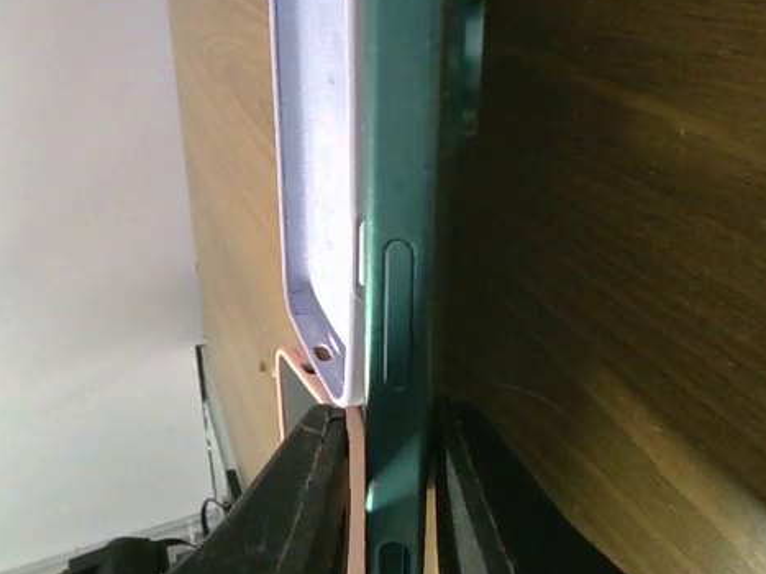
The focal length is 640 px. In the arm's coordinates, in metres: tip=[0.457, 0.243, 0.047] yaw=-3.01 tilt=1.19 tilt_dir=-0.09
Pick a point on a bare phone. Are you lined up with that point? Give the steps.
Bare phone: at (300, 392)
Spot straight below the gripper: (571, 391)
Offset right in the picture ≈ -0.142 m
Offset up in the picture ≈ -0.072 m
Picture right, in the arm's axes = (cos(yaw), sin(yaw)) = (cos(-3.01), sin(-3.01)) = (-0.991, -0.131)
Picture up, in the arm's axes = (-sin(yaw), cos(yaw)) = (0.131, -0.991)
Move = offset right · picture right + offset up · picture up = -0.142 · (-0.991, -0.131) + (-0.072) · (0.131, -0.991) = (0.131, 0.090) m
Target = tip + move = (0.457, 0.243) + (0.131, 0.090) = (0.588, 0.333) m
Distance to move = √(0.131² + 0.090²) = 0.159 m
Lined up (within 0.02 m)? 0.159 ≥ 0.02, so no
